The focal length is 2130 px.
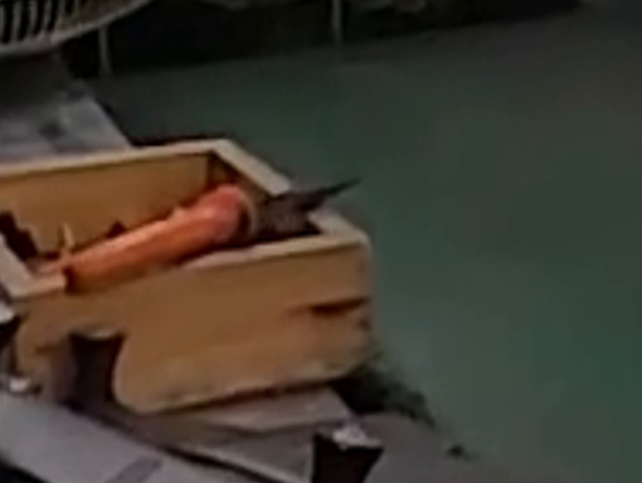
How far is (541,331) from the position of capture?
3.599 feet

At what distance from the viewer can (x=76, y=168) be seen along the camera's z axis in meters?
1.030

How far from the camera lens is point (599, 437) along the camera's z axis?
1079 millimetres

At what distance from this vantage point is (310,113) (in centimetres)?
166.3

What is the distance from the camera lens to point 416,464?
2.631 feet

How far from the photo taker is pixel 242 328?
87.6 centimetres

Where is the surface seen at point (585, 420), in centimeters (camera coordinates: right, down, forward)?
(13.4, 9.1, 108.0)

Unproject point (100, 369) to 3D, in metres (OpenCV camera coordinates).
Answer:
(-0.086, 0.049, 0.839)

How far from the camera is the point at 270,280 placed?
0.875 metres

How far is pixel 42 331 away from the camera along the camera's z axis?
0.838m

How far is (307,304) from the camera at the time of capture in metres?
0.882

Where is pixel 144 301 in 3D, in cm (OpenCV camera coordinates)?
(-7.0, 2.4, 85.7)
